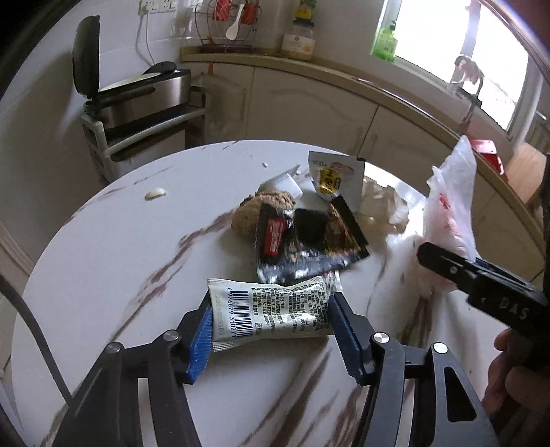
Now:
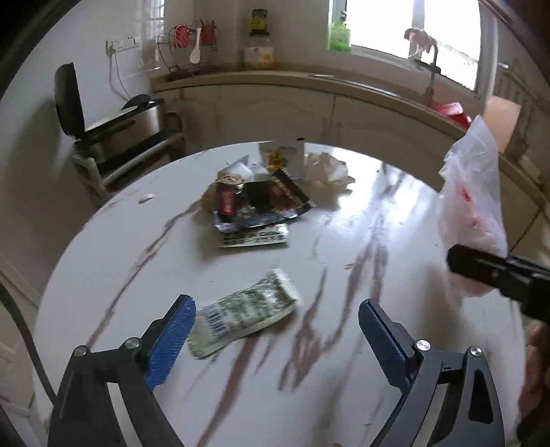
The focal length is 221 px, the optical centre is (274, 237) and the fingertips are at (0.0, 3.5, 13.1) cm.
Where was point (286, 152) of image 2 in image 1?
[342, 171]
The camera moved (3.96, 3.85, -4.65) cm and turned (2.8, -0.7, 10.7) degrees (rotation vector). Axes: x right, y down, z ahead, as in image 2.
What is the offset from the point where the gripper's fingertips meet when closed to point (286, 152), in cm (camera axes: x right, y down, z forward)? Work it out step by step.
In image 1: (342, 171)
Lens distortion: small
Corrected for the turn = (342, 171) rotated by (-2.8, 0.7, -10.7) degrees = (332, 171)
Parallax in x = 332 − 286 = 46 px
Pixels from centre = 332 − 274 = 58 px
Depth = (focal length × move right − pixels from centre × move ahead) ÷ parallax = (221 × 3.96 − 58 × (-4.65)) ÷ 46 = (875.16 − (-269.7)) ÷ 46 = 1144.86 ÷ 46 = 24.9 cm
Right of the camera ≈ 1.5 cm
Down from the camera ≈ -10.1 cm
Offset = (right, down, depth) − fingertips = (1.5, -10.1, 24.9) − (0.0, 3.5, 13.1) = (1.5, -13.6, 11.8) cm
Would the fingertips close on that exact spot? no
